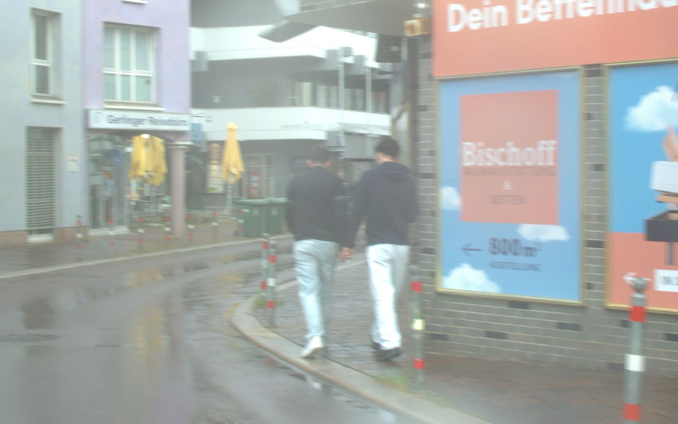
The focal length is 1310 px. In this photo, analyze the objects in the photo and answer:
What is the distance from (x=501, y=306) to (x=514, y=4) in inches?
96.8

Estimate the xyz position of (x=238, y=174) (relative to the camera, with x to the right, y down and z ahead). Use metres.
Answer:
(-3.73, -1.39, 48.71)

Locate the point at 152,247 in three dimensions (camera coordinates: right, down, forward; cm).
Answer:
(-423, 80, 2978)

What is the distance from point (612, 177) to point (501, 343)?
176 cm

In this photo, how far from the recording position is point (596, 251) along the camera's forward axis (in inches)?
396

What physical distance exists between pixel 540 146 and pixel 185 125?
26.7m

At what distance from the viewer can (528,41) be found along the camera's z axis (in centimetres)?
1056

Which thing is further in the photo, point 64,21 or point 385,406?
point 64,21

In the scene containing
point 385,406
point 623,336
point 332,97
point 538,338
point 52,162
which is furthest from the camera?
point 332,97

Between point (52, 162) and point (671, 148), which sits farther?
point (52, 162)

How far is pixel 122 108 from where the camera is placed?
113 feet

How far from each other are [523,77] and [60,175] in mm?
23611

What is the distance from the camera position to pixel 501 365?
420 inches

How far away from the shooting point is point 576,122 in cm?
1020

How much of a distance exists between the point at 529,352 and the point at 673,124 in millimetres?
2257

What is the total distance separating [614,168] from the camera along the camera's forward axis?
9.92m

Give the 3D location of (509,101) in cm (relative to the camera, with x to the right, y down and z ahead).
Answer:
(139, -89, 1070)

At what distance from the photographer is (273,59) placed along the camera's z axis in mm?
58109

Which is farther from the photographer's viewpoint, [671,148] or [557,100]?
[557,100]

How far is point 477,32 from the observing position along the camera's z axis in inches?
430

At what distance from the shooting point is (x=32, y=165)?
3124 centimetres

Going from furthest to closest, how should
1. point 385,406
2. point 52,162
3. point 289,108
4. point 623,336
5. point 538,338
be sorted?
point 289,108 → point 52,162 → point 538,338 → point 623,336 → point 385,406

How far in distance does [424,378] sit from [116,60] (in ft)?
86.4
